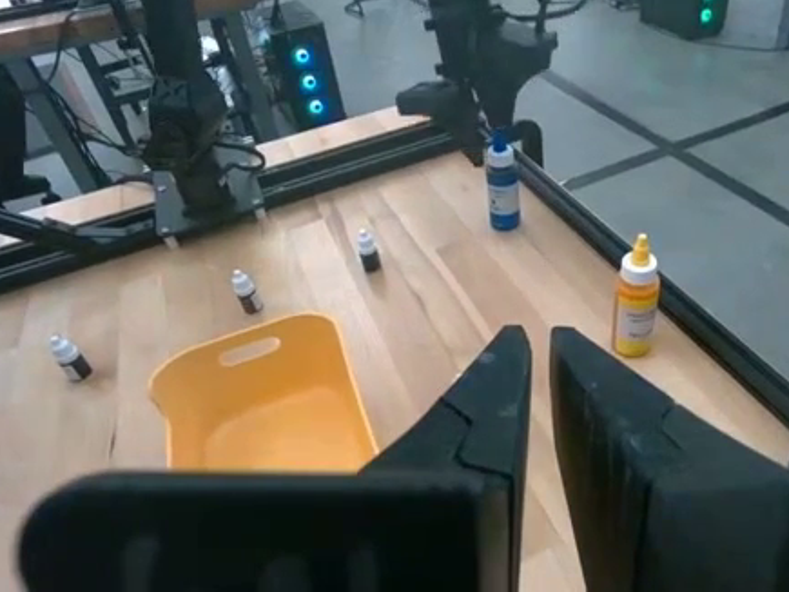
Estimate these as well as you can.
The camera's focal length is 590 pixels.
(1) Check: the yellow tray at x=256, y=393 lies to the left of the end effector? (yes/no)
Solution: yes
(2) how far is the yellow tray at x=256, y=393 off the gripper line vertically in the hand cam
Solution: 21.6 centimetres down
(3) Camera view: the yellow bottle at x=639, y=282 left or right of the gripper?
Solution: right
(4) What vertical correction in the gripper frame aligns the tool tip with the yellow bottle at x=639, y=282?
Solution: 12.0 centimetres down
